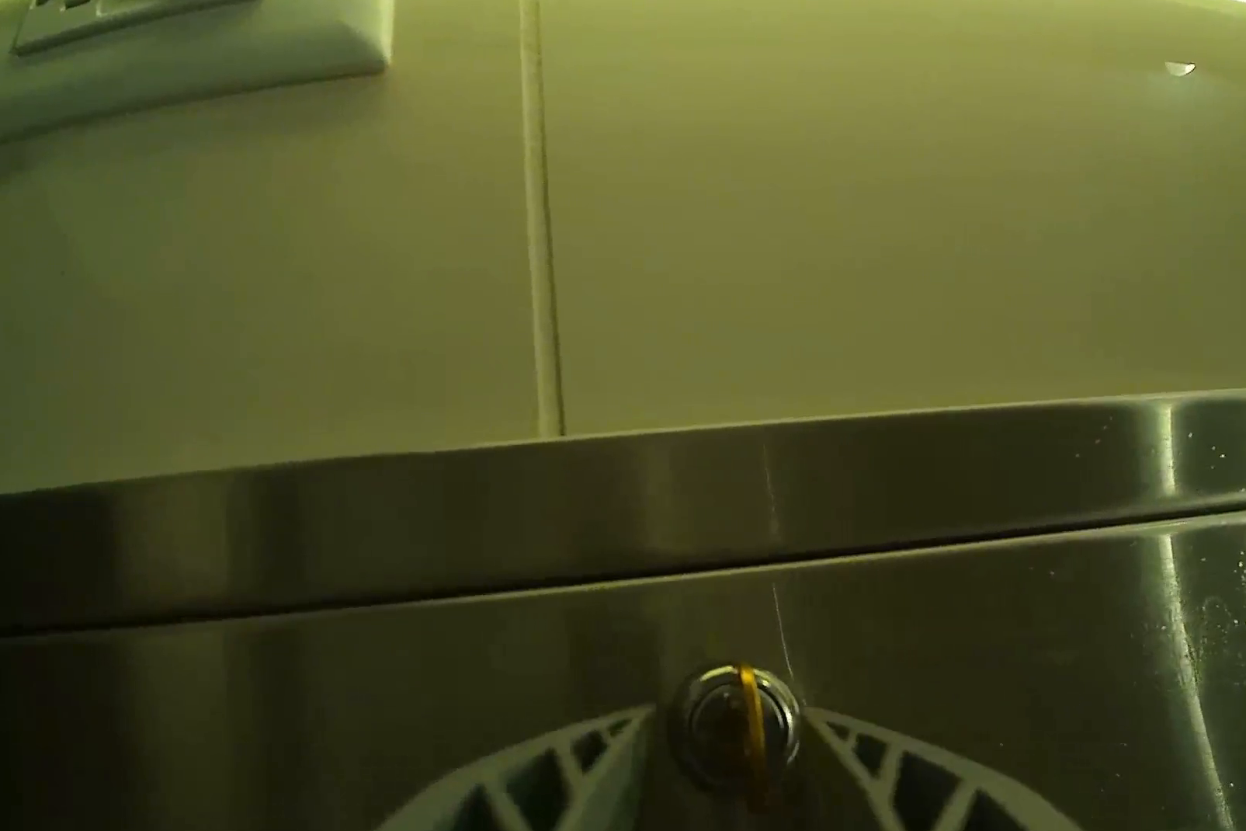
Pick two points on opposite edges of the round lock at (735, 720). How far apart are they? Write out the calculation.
Physical size ≈ 2.1 cm
Endpoints: (719, 791), (748, 665)
Size in pixels = √((748 - 719)² + (791 - 665)²) = 129 px
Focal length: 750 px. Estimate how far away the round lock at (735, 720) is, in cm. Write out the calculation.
Distance = focal length × physical size / size in pixels = 750 × 2.1 / 129 = 12.2 cm
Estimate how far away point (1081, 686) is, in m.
0.136
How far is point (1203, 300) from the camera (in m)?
0.161
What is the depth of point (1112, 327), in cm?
15.6
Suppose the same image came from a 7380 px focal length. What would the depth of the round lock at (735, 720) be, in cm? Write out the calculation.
Distance = focal length × physical size / size in pixels = 7380 × 2.1 / 129 = 120.1 cm
